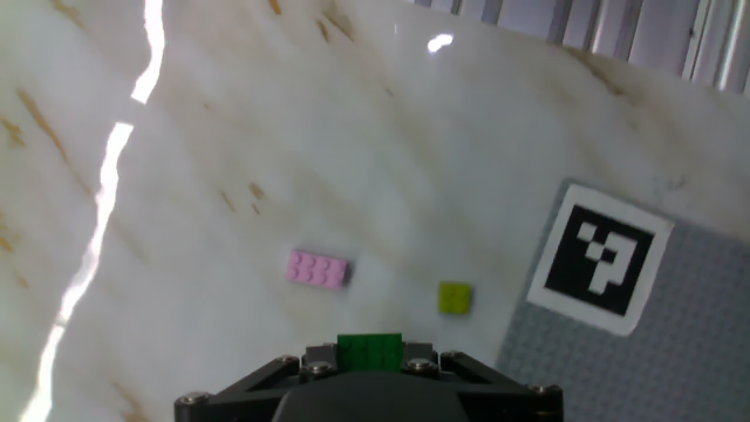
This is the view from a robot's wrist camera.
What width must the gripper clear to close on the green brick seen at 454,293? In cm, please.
For the green brick seen at 454,293, the width is 1.8cm.

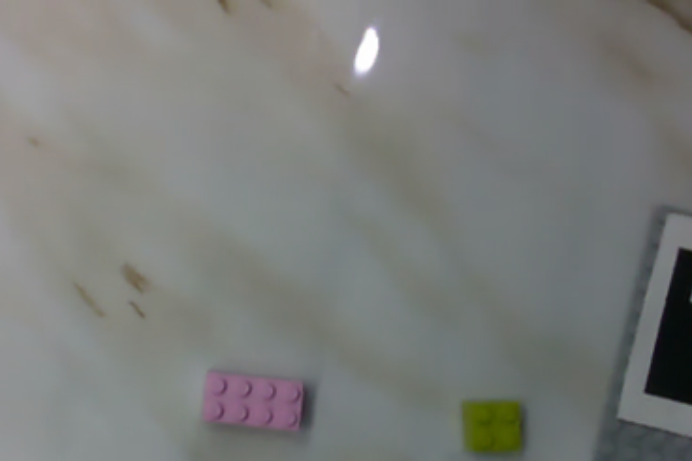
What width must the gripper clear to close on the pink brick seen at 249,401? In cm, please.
For the pink brick seen at 249,401, the width is 1.6cm.

